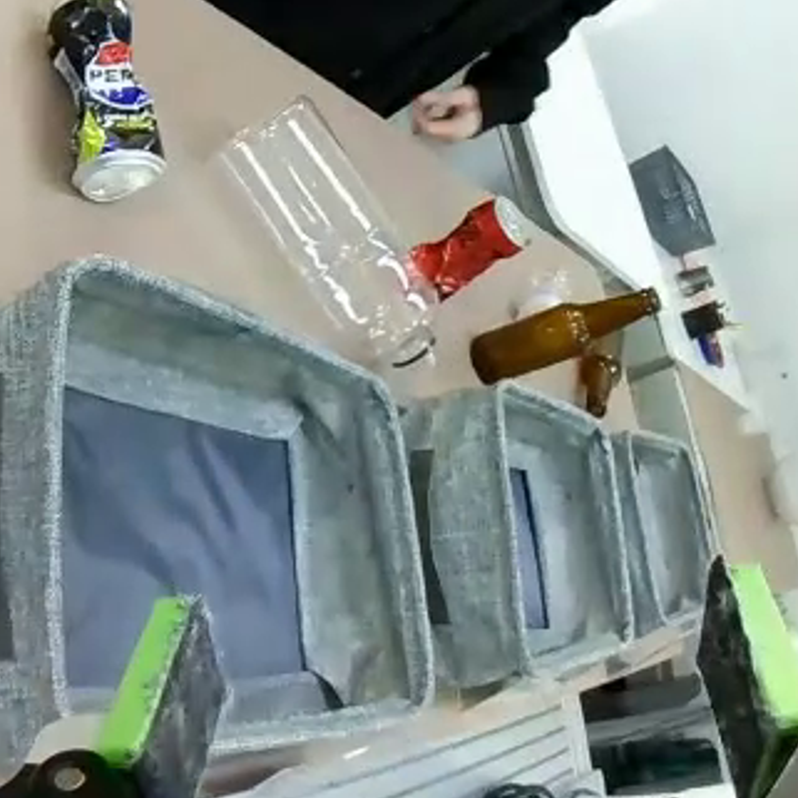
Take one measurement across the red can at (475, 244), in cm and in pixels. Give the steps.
Physical size ≈ 10.1 cm
Opposite edges: (426, 277), (519, 215)
Apparent size = sqrt((519 - 426)^2 + (277 - 215)^2) = 112 px
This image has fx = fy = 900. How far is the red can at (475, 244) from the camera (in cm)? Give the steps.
Distance = focal length * physical size / apparent size = 900 * 10.1 / 112 = 81.2 cm
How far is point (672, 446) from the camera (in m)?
1.09
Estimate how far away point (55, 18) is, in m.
0.53
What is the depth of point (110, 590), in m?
0.45
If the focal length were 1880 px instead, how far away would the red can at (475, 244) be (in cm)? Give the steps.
Distance = focal length * physical size / apparent size = 1880 * 10.1 / 112 = 169.5 cm
